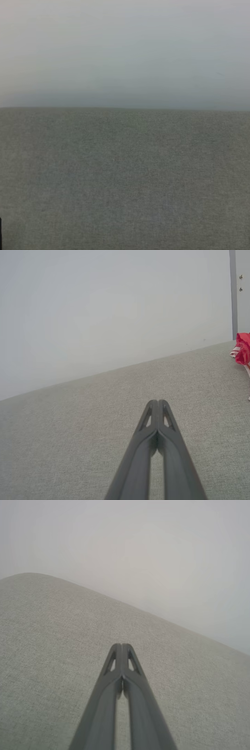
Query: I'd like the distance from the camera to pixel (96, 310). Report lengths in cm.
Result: 59.3 centimeters
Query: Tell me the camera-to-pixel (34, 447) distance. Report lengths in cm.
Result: 30.9 centimeters
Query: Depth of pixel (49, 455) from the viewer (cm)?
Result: 27.8 centimeters
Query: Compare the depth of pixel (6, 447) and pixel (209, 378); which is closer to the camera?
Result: pixel (209, 378)
